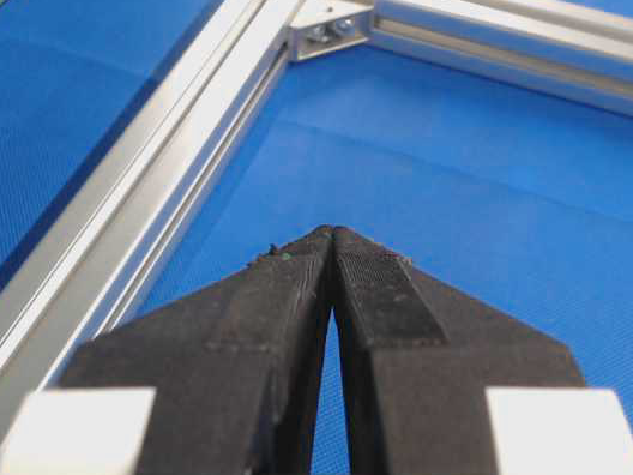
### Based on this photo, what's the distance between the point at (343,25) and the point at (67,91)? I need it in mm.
Roughly 123 millimetres.

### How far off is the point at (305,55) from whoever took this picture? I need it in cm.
Somewhere near 33.9 centimetres.

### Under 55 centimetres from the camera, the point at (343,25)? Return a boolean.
true

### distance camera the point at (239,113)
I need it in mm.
The depth is 305 millimetres.

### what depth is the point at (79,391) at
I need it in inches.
About 2.8 inches from the camera.

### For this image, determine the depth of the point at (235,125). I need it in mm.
I'd estimate 306 millimetres.

